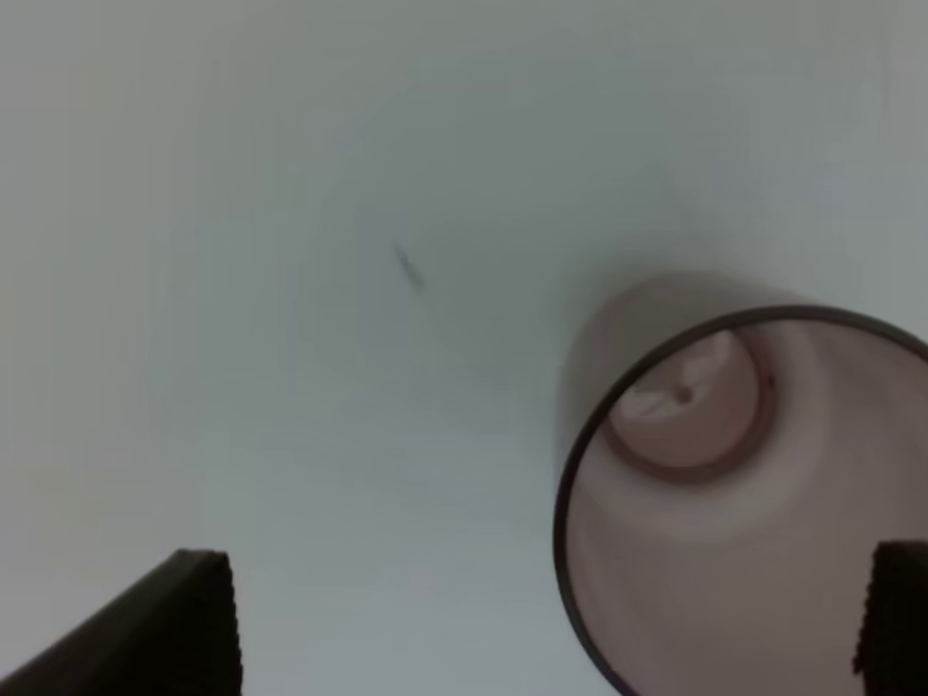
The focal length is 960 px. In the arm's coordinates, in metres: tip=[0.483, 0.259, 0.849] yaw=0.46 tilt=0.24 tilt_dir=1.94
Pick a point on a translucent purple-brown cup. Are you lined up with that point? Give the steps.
Translucent purple-brown cup: pixel (744, 462)
Spot straight below the gripper: (518, 387)
Offset right in the image ~ 0.056 m
Offset up in the image ~ -0.019 m
Image right, in the arm's axes = (cos(yaw), sin(yaw)) = (cos(0.46), sin(0.46)) = (0.896, 0.444)
Image up, in the arm's axes = (-sin(yaw), cos(yaw)) = (-0.444, 0.896)
Move = offset right * image right + offset up * image up = 0.056 * (0.896, 0.444) + (-0.019) * (-0.444, 0.896) = (0.059, 0.008) m
Goal = tip + move = (0.483, 0.259) + (0.059, 0.008) = (0.542, 0.267) m
Length of the move = sqrt(0.059**2 + 0.008**2) = 0.060 m
Lined up (within 0.02 m)? 0.060 >= 0.02, so no
